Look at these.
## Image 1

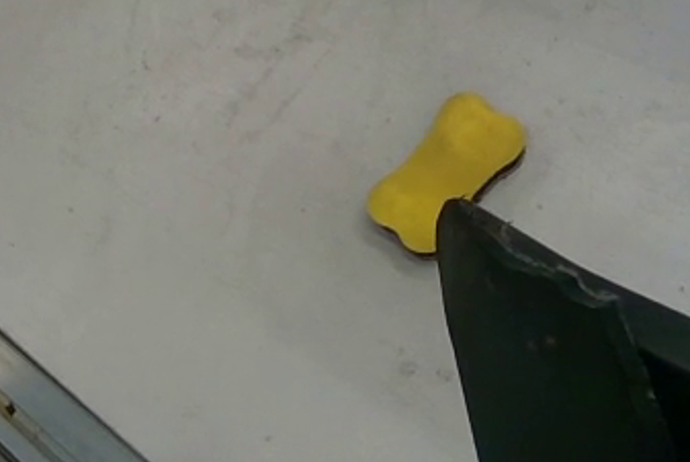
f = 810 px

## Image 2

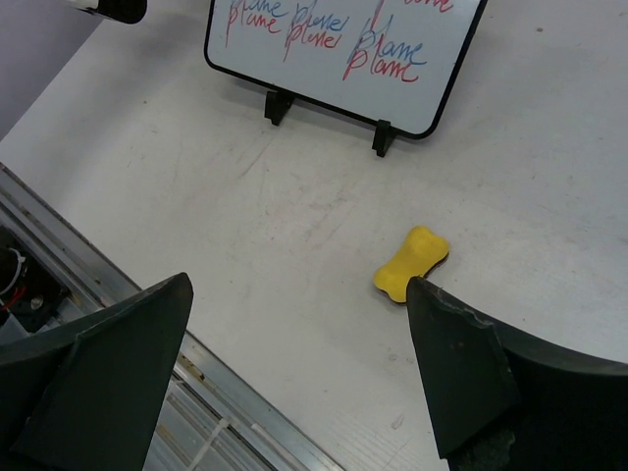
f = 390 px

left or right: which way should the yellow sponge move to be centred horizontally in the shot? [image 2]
left
